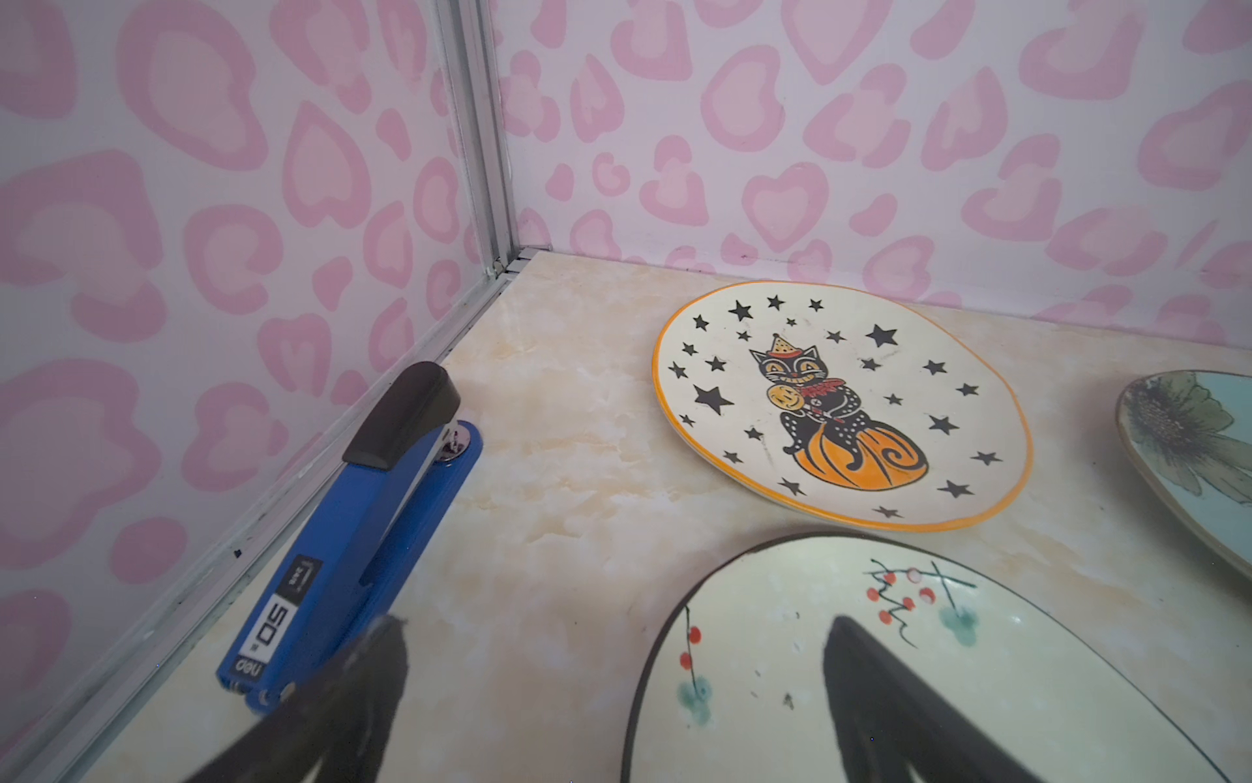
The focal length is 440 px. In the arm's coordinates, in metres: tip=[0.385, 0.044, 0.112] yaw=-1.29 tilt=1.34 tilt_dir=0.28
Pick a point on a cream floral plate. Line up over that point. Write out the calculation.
Cream floral plate: pixel (745, 651)
Where the gripper would land: (602, 772)
Offset right in the image ≈ 0.058 m
Offset up in the image ≈ 0.033 m
Image right, in the arm's axes = (cos(yaw), sin(yaw)) = (cos(-1.29), sin(-1.29)) = (0.277, -0.961)
Image up, in the arm's axes = (-sin(yaw), cos(yaw)) = (0.961, 0.277)
Move = offset right × image right + offset up × image up = 0.058 × (0.277, -0.961) + 0.033 × (0.961, 0.277) = (0.048, -0.047) m
Target = tip + move = (0.385, 0.044) + (0.048, -0.047) = (0.433, -0.003) m
Length of the move = √(0.048² + (-0.047)²) = 0.067 m
Lined up before the move (within 0.02 m)? 0.067 ≥ 0.02, so no
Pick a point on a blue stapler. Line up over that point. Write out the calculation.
Blue stapler: pixel (353, 542)
Where the gripper would land: (602, 772)
Offset right in the image ≈ -0.104 m
Offset up in the image ≈ 0.064 m
Image right, in the arm's axes = (cos(yaw), sin(yaw)) = (cos(-1.29), sin(-1.29)) = (0.277, -0.961)
Image up, in the arm's axes = (-sin(yaw), cos(yaw)) = (0.961, 0.277)
Move = offset right × image right + offset up × image up = -0.104 × (0.277, -0.961) + 0.064 × (0.961, 0.277) = (0.033, 0.118) m
Target = tip + move = (0.385, 0.044) + (0.033, 0.118) = (0.418, 0.162) m
Length of the move = √(0.033² + 0.118²) = 0.123 m
Lined up before the move (within 0.02 m)? 0.123 ≥ 0.02, so no
